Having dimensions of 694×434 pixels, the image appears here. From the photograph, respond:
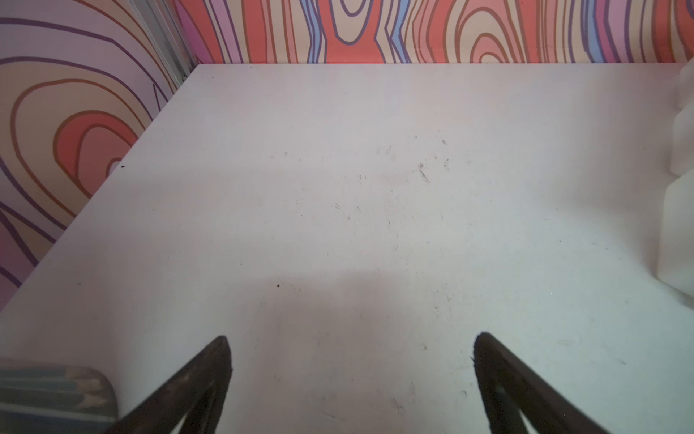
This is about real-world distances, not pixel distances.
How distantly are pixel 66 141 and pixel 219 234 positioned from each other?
0.21m

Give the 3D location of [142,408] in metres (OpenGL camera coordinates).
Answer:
(-0.052, -0.046, -0.061)

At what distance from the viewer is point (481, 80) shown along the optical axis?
320 millimetres

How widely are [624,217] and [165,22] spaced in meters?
0.57

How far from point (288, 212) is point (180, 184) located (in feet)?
0.37

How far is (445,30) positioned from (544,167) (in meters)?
0.25

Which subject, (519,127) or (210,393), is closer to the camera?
(210,393)

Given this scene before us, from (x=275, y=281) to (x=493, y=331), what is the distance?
5.85 inches

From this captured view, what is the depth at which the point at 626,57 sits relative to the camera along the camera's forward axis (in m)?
0.37

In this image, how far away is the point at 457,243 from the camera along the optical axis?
18.9cm

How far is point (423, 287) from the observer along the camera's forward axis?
0.17m

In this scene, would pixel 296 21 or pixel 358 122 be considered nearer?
pixel 358 122

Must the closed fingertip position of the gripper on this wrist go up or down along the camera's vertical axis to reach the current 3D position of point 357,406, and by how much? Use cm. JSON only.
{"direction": "down", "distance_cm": 5.0}

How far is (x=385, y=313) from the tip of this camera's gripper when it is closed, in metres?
0.07

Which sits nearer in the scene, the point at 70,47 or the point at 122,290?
the point at 122,290

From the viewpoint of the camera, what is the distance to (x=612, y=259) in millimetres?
179

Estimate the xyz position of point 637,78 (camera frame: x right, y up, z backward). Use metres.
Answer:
(0.372, 0.162, -0.313)

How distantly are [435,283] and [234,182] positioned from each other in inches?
7.73

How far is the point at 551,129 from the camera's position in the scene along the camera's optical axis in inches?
10.26

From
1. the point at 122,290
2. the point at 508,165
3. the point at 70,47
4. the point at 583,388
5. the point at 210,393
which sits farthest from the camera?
the point at 70,47

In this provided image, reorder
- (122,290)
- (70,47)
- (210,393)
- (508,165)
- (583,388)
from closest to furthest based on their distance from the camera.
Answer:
(210,393) < (583,388) < (122,290) < (508,165) < (70,47)

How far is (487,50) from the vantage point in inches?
14.54

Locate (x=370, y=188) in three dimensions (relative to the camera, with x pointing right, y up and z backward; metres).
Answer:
(0.020, 0.021, -0.222)

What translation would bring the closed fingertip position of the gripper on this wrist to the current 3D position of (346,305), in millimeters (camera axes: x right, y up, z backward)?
(-1, -8, -72)

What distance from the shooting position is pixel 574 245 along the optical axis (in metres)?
0.19

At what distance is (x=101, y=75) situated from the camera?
0.28 m

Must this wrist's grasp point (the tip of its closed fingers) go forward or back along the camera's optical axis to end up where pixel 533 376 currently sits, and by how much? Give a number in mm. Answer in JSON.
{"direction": "back", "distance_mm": 23}
